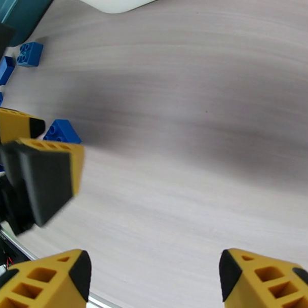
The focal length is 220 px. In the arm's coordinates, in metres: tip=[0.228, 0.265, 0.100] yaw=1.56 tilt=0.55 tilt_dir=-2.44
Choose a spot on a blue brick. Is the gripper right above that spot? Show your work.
Blue brick: at (62, 131)
Where the gripper would land: (202, 207)
Gap right in the image ≈ -0.131 m
Gap up in the image ≈ 0.067 m
Image right, in the arm's axes = (cos(yaw), sin(yaw)) = (cos(1.56), sin(1.56)) = (0.011, 1.000)
Image up, in the arm's axes = (-sin(yaw), cos(yaw)) = (-1.000, 0.011)
Move = gap right × image right + gap up × image up = -0.131 × (0.011, 1.000) + 0.067 × (-1.000, 0.011) = (-0.068, -0.130) m
Goal = tip + move = (0.228, 0.265) + (-0.068, -0.130) = (0.160, 0.135) m
Distance to move = √((-0.068)² + (-0.130)²) = 0.147 m
Lined up (within 0.02 m)? 0.147 ≥ 0.02, so no
